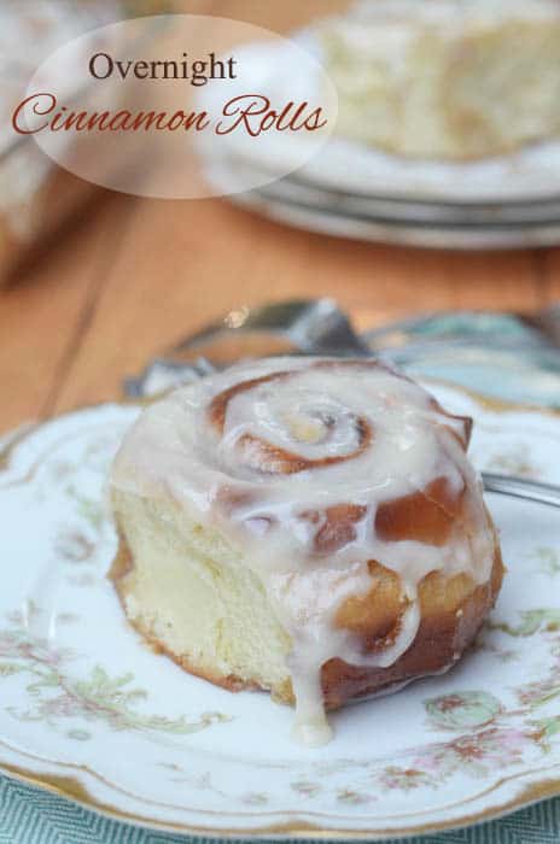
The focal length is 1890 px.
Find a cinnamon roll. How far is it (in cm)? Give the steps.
Position in the image: (303, 532)
Endpoints: (111, 481), (499, 582)
Apparent size = √((499 - 111)² + (582 - 481)²) = 401 px
Actual size ≈ 9.0 cm
Distance = focal length × actual size / apparent size = 1890 × 9.0 / 401 = 42.4 cm
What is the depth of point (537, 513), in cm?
48.0
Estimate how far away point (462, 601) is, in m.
0.424
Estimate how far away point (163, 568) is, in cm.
44.4
